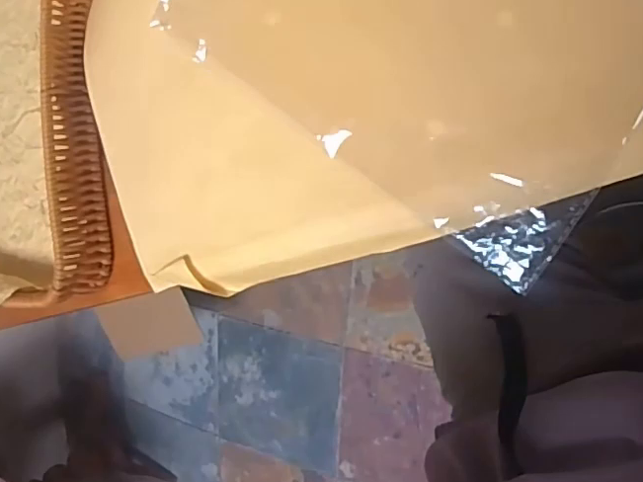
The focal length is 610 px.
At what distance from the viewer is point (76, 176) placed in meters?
0.356

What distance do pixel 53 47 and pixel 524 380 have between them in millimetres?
406

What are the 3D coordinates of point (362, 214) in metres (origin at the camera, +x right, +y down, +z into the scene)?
(0.020, -0.013, 0.295)

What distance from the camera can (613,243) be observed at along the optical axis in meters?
0.911

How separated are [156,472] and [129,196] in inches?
50.16

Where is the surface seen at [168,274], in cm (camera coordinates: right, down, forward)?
(-9.0, 2.0, 34.7)

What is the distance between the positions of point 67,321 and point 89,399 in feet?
0.689

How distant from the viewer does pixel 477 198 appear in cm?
26.9

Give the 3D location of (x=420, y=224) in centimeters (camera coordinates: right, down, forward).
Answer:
(4.7, -0.8, 28.5)

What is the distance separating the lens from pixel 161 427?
1.411 meters

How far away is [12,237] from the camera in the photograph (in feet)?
1.358

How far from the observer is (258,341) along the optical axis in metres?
1.232

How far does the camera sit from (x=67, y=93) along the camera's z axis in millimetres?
348

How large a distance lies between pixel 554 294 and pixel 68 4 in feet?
1.409

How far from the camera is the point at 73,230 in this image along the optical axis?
13.88 inches

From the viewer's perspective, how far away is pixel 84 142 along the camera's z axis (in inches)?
14.31
